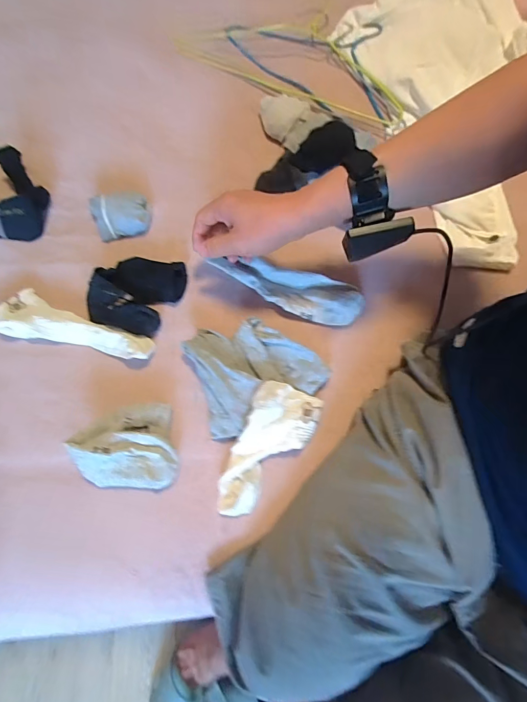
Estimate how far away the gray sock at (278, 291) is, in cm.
51.7
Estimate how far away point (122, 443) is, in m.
0.431
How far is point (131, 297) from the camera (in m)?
0.498
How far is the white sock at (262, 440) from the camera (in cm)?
45.4
